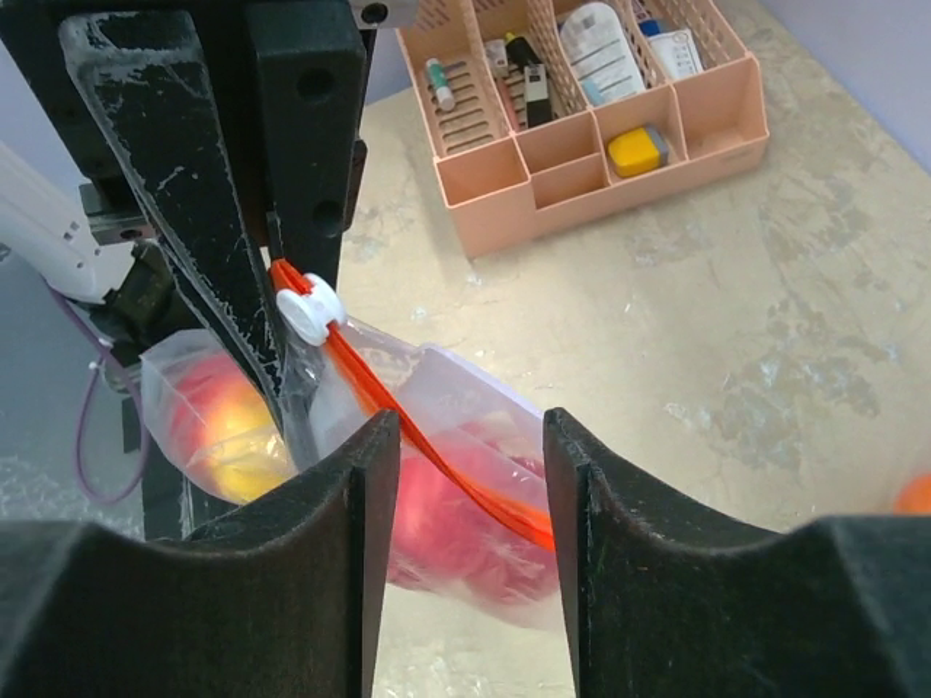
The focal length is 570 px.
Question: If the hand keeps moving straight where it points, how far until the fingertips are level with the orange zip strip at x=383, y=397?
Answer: About 0.005 metres.

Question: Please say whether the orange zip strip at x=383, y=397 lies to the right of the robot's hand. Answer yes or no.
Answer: no

